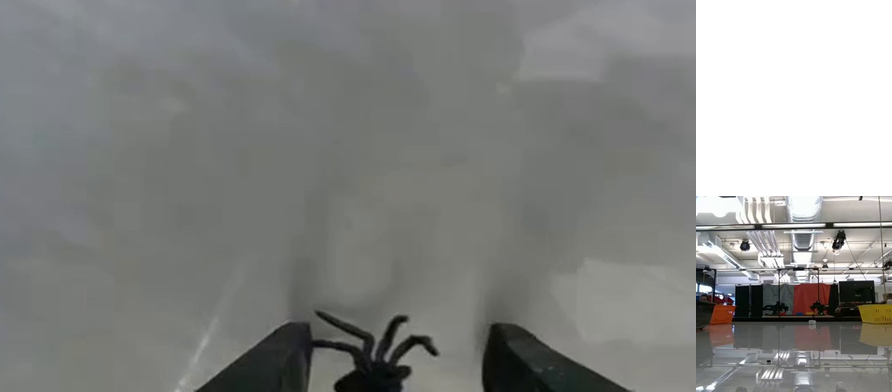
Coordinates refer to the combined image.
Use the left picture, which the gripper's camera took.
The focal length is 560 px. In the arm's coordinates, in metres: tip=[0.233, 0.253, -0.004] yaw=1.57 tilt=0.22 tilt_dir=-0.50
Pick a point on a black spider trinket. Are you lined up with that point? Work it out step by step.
Black spider trinket: at (374, 386)
Where the gripper would land: (407, 352)
Offset right in the picture ~ -0.006 m
Offset up in the picture ~ -0.008 m
Picture right, in the arm's axes = (cos(yaw), sin(yaw)) = (cos(1.57), sin(1.57)) = (0.001, 1.000)
Picture up, in the arm's axes = (-sin(yaw), cos(yaw)) = (-1.000, 0.001)
Move = offset right * picture right + offset up * picture up = -0.006 * (0.001, 1.000) + (-0.008) * (-1.000, 0.001) = (0.008, -0.006) m
New position = tip + move = (0.233, 0.253) + (0.008, -0.006) = (0.241, 0.247) m
Distance to move = sqrt(0.008**2 + (-0.006)**2) = 0.010 m
Lined up (within 0.02 m)? 0.010 < 0.02, so yes
